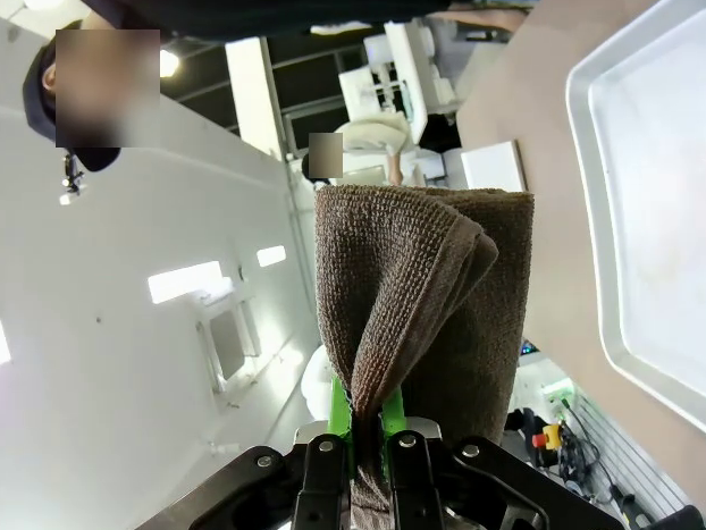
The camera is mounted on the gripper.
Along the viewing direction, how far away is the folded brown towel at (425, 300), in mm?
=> about 115 millimetres
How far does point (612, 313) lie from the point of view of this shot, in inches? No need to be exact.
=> about 17 inches
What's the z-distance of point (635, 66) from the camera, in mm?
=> about 308 millimetres
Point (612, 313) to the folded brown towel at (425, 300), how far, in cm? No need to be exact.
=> about 44 centimetres
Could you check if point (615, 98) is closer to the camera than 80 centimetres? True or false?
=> true
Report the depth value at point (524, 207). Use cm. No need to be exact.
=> about 14 centimetres
